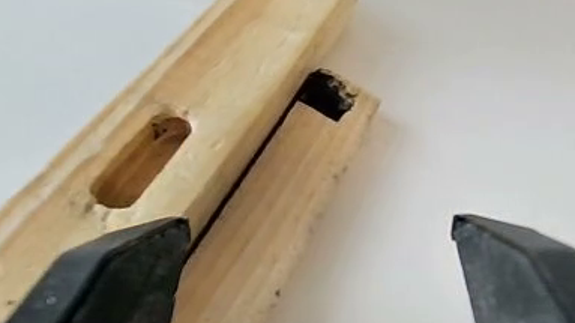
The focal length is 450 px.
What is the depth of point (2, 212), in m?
0.102
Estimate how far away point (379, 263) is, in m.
0.137
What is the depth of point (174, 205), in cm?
10.9
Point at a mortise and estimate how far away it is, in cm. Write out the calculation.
Location: (134, 167)
Opposite edges: (104, 205), (175, 118)
Size in pixels = √((175 - 104)² + (205 - 118)²) = 112 px
True size ≈ 3.0 cm
Distance from the camera = focal length × true size / size in pixels = 450 × 3.0 / 112 = 12.1 cm
